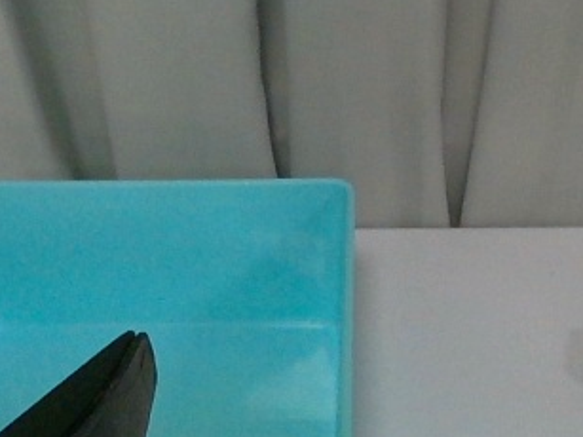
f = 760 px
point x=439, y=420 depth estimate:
41.6 cm
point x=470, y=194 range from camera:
54.3 cm
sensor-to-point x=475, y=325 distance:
47.2 cm
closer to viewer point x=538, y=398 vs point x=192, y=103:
point x=538, y=398
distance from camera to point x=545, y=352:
45.1 cm
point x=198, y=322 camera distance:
48.3 cm
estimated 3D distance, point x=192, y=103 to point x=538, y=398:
28.1 cm
